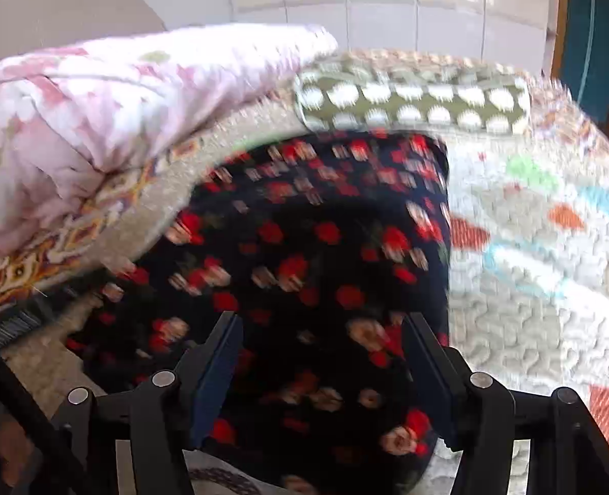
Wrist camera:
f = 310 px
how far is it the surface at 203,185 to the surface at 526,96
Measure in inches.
Around 20.1 inches, point to point.
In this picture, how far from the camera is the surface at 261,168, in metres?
I'd say 0.263 metres.
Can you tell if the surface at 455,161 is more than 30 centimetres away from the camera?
Yes
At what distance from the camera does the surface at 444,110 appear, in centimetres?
Estimated at 42.7 centimetres.
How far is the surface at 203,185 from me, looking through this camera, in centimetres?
25.3 centimetres, roughly.
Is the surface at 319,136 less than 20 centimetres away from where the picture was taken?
No
